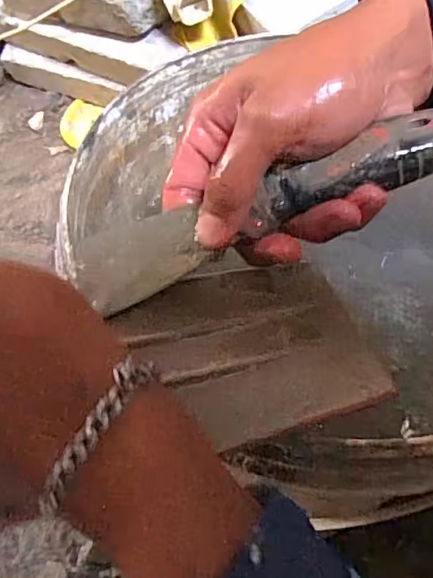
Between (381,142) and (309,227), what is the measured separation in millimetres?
50

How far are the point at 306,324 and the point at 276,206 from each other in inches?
2.34

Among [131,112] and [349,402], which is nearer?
[349,402]

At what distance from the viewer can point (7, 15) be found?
0.822m

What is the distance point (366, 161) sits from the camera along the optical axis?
237 millimetres

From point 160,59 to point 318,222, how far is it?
0.614 metres

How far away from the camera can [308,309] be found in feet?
0.899

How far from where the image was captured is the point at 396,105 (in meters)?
0.248

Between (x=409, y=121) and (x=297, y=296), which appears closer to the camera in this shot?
(x=409, y=121)

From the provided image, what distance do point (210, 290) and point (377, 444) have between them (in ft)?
0.335

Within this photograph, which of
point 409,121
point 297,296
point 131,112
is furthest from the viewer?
point 131,112

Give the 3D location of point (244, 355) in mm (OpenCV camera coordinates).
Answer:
(12, 27, 253)

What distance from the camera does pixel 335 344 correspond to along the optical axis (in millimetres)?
261

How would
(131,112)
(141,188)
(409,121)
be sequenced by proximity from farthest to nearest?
(141,188), (131,112), (409,121)

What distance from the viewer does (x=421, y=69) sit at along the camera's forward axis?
0.809ft

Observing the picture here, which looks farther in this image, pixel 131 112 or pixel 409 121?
pixel 131 112

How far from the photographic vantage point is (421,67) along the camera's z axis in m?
0.246

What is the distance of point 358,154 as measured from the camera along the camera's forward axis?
0.238 metres

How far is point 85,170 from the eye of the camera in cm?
33.6

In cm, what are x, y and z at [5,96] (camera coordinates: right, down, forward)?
(-40.6, -37.1, 95.7)

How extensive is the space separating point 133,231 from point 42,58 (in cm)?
75.3

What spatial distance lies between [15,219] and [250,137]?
65.4 cm

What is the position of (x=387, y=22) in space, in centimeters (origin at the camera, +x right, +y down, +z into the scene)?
(7.6, -12.0, 22.6)
